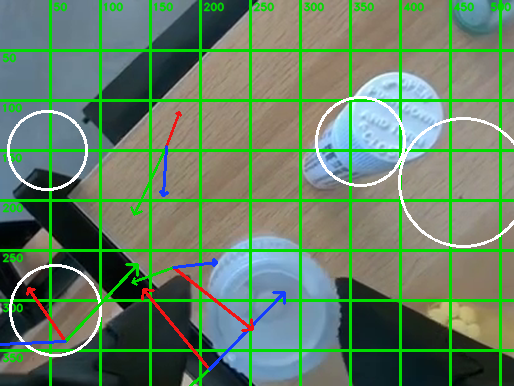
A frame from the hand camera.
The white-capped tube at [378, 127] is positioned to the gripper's right.
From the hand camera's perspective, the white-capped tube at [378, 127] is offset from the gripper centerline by 5 cm up.
